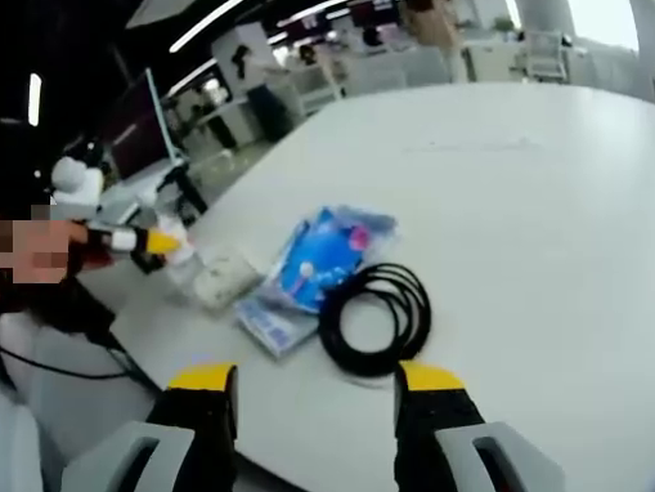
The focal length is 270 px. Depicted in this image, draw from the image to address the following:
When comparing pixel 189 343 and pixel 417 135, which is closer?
pixel 189 343

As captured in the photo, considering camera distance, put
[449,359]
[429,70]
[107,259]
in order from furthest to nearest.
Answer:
[429,70] → [107,259] → [449,359]

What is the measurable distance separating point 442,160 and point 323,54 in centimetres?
287.5

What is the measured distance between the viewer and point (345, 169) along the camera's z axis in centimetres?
53.9

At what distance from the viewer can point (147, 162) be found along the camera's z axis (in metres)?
0.555

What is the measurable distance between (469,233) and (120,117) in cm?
83.8

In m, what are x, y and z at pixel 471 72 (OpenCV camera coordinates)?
(1.590, -1.839, 2.196)

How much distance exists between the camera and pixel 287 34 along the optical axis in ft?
9.304

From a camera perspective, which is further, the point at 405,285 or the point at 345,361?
the point at 405,285

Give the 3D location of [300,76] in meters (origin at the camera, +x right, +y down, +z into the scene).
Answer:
(-0.260, -1.827, 2.531)

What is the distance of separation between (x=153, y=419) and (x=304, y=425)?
7.24 inches

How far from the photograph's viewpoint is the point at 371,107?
84.2cm

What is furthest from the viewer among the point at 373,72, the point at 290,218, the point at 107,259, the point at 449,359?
the point at 373,72

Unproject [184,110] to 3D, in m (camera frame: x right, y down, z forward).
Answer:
(-2.399, -2.342, 3.784)

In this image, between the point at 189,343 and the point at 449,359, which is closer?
the point at 449,359

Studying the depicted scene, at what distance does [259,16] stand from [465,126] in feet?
13.832

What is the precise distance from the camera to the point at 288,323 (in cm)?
28.4

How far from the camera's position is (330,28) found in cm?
272.7

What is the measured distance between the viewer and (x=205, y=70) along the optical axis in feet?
11.822

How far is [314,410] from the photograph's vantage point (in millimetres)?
213

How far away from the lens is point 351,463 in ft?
0.547

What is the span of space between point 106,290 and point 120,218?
4.399 feet

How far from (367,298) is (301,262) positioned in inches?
3.41
